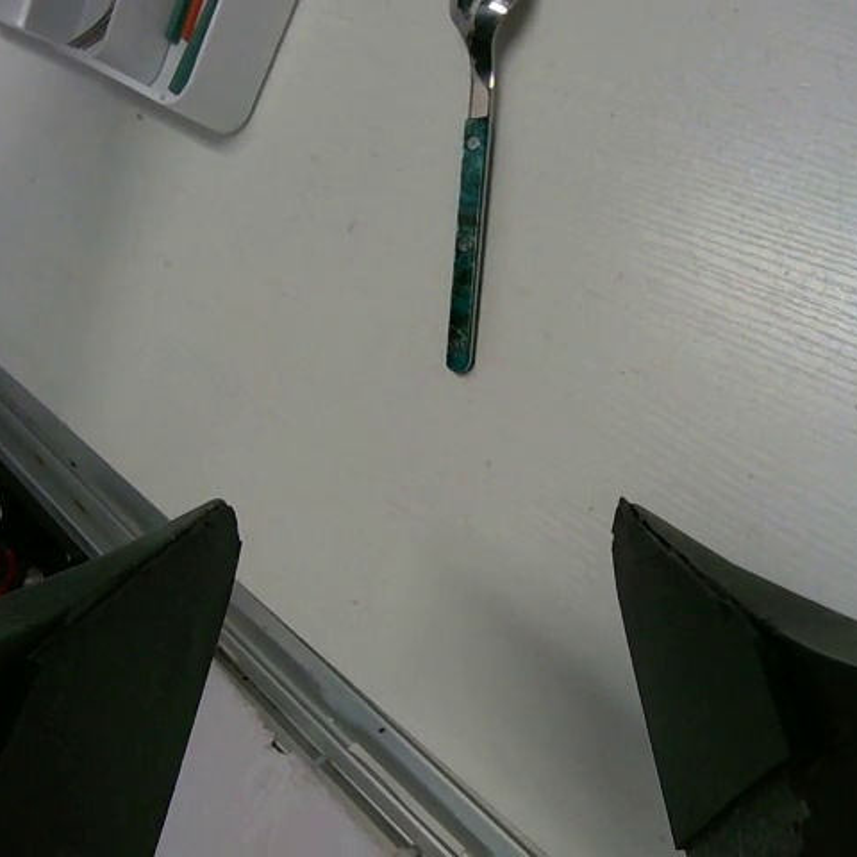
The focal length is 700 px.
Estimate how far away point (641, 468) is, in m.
0.28
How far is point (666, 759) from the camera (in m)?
0.11
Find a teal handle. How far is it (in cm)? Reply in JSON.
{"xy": [475, 143], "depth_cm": 31.4}
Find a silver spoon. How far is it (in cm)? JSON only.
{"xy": [466, 272], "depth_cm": 31.7}
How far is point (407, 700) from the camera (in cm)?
33.5
